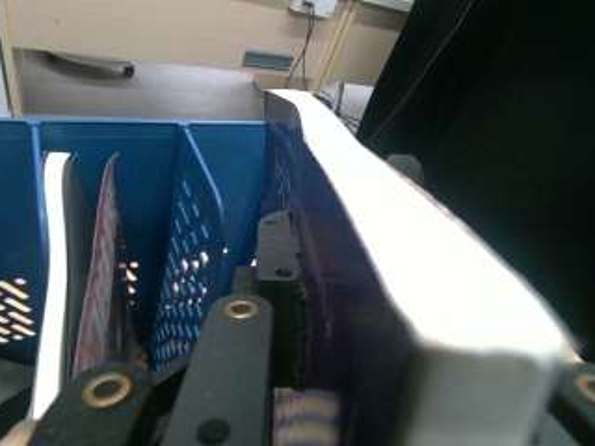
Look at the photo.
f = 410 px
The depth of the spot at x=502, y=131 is 5 feet.
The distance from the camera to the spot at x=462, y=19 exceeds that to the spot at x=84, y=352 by 4 feet.
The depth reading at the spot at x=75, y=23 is 4 feet.
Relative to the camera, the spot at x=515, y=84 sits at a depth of 5 feet.
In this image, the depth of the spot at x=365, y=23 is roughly 6 feet.
